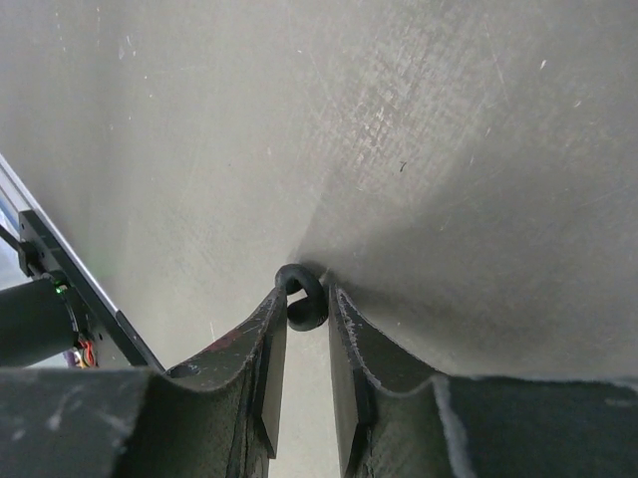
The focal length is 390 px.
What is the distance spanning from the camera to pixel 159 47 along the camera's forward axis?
0.178 metres

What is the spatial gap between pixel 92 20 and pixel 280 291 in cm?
18.8

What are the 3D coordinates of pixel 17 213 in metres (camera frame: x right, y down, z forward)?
(-0.298, -0.028, 0.382)

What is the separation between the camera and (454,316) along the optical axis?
123mm

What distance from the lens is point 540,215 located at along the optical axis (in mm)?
100

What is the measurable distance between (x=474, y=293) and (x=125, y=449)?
0.349 ft

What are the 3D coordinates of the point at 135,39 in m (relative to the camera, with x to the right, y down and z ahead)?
(-0.089, -0.099, 0.188)

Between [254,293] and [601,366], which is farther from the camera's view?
[254,293]

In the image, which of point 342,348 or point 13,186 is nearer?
point 342,348

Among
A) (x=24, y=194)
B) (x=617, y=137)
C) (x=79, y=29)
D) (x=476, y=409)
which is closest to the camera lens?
(x=476, y=409)

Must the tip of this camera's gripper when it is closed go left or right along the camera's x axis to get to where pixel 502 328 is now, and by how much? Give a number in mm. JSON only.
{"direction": "right", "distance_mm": 58}

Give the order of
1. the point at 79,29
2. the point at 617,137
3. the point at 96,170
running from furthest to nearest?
the point at 96,170
the point at 79,29
the point at 617,137

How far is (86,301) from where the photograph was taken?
298 millimetres

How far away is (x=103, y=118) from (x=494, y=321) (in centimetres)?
23.3

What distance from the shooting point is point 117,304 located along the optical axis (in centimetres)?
29.0

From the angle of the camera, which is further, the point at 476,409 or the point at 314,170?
the point at 314,170

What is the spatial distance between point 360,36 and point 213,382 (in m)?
0.105

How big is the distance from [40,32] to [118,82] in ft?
0.316

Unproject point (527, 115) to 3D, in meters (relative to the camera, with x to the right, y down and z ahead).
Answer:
(0.052, -0.032, 0.096)

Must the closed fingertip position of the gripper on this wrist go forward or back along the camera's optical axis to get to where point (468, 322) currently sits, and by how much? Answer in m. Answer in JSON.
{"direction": "back", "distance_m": 0.028}

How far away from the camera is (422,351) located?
13.4 cm

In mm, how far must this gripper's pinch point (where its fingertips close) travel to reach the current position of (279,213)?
35

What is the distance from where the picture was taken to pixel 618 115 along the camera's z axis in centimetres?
8.6

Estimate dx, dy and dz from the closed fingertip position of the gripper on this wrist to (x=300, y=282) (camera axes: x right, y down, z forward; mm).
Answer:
(-3, -5, 2)

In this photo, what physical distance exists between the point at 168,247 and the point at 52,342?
15.6 centimetres

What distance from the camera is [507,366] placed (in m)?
0.117

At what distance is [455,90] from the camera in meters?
0.105
